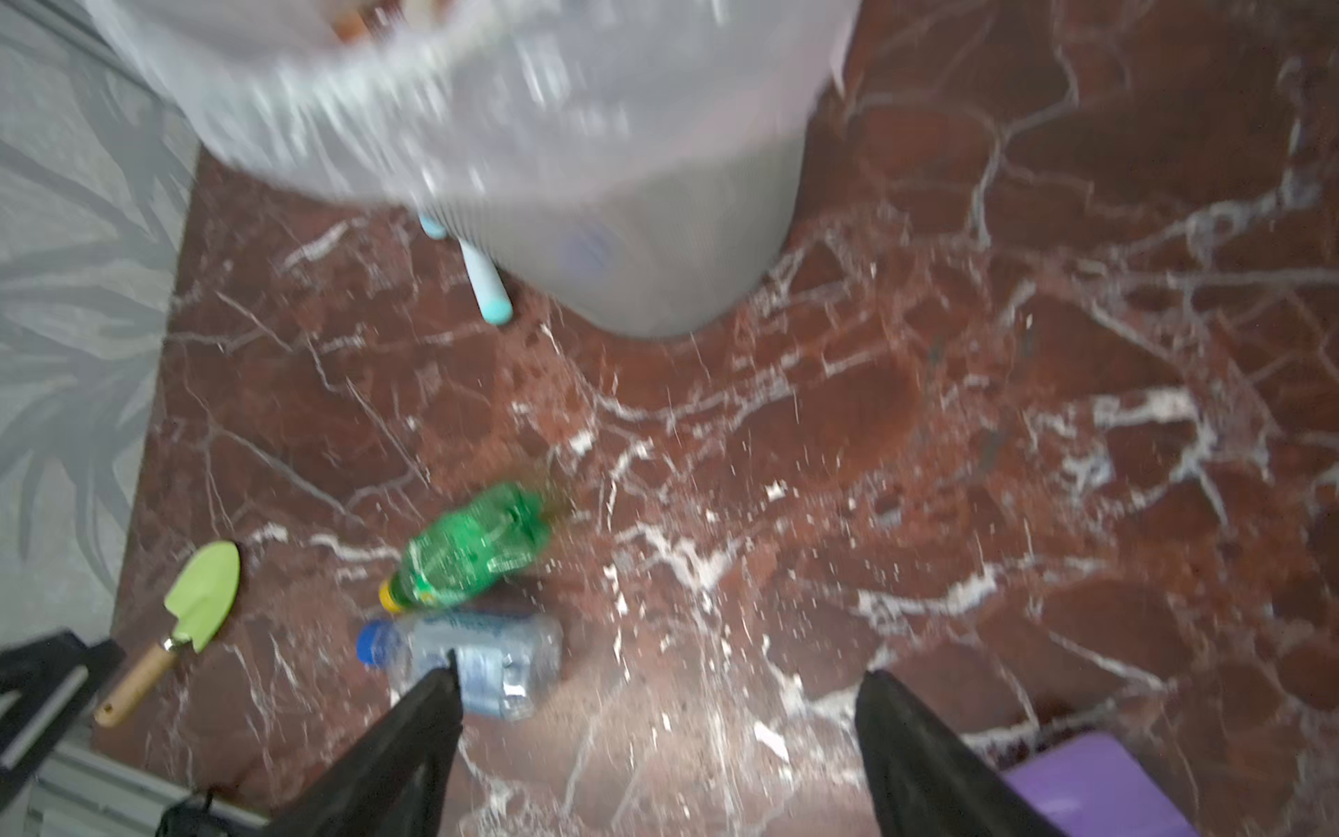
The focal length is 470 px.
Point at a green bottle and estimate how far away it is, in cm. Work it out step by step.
Location: (485, 538)
Endpoints: (442, 516), (484, 589)
Span in pixels = √((484 - 442)² + (589 - 516)²) = 84 px
Real span ≈ 6.0 cm
Distance = focal length × real span / span in pixels = 470 × 6.0 / 84 = 33.6 cm
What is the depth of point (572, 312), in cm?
40.4
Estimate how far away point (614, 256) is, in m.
0.232
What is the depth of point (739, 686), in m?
0.331
